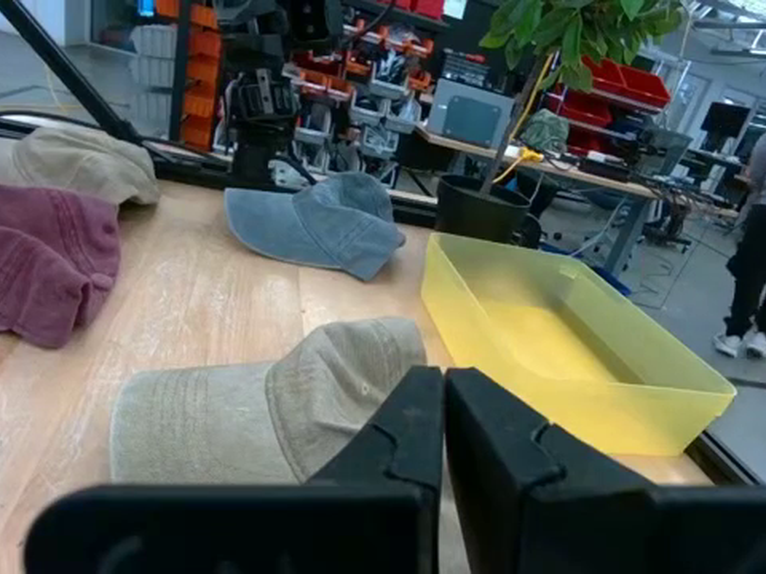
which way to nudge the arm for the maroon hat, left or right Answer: Left for the maroon hat.
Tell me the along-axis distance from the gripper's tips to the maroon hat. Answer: Around 22.0 centimeters forward.
